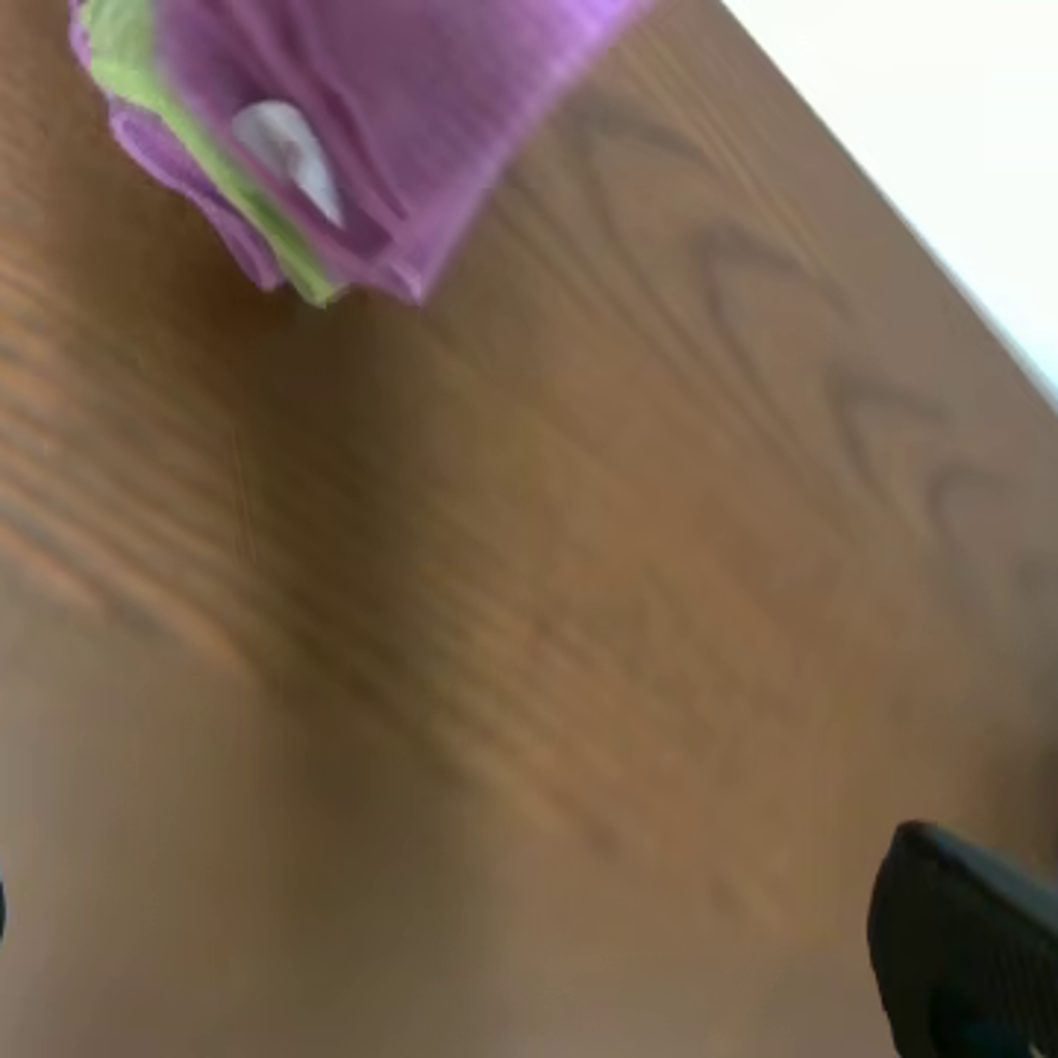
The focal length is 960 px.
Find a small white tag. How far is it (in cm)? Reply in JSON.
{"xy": [274, 130], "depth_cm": 24.3}
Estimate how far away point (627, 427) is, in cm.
40.8
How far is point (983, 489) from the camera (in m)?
0.544
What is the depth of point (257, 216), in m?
0.284
